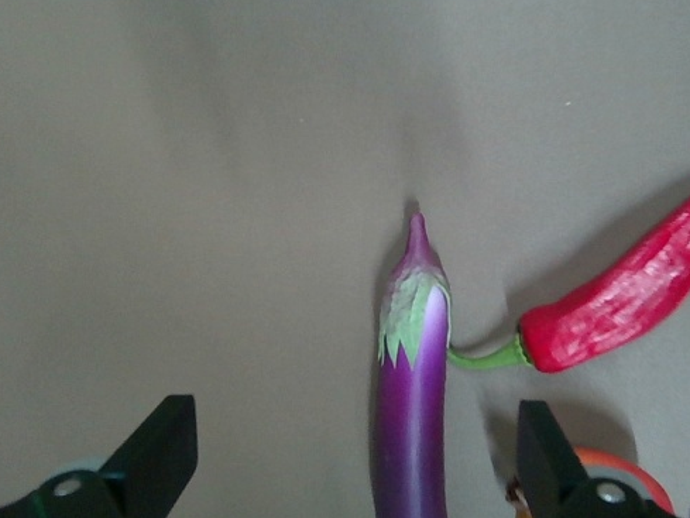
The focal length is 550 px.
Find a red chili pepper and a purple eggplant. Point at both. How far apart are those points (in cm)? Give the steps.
Red chili pepper: at (618, 306), depth ≈ 26.9 cm
Purple eggplant: at (414, 321), depth ≈ 27.1 cm
Gap in the image plane ≈ 10.1 cm
Depth gap = 27.1 - 26.9 = 0.2 cm
Total distance = √(gap in the image plane² + depth gap²) = √(10.1² + 0.2²) = 10.1 cm
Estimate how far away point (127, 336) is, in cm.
33.7
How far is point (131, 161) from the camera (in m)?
0.319
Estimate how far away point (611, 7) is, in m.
0.273
